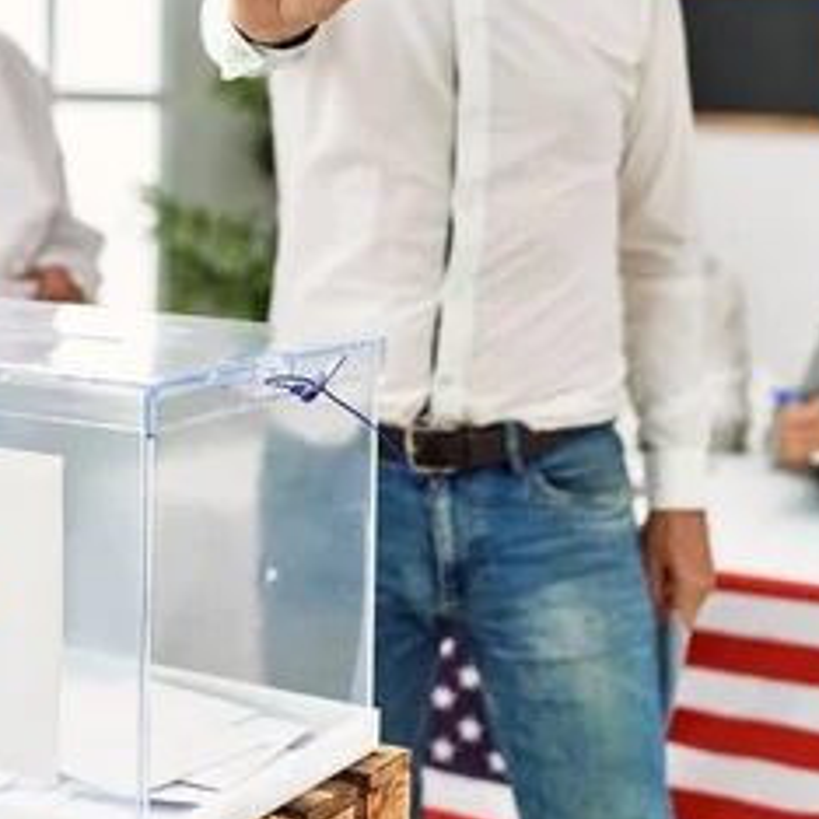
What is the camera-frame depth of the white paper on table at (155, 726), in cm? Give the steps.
Edges: (60, 700), (247, 716)
Actual span parallel to the image plane ≈ 9.5 cm
Span in pixels = sqrt((247 - 60)^2 + (716 - 700)^2) = 188 px
Focal length ≈ 2010 px
Depth = focal length * actual span / span in pixels = 2010 * 9.5 / 188 = 101.6 cm
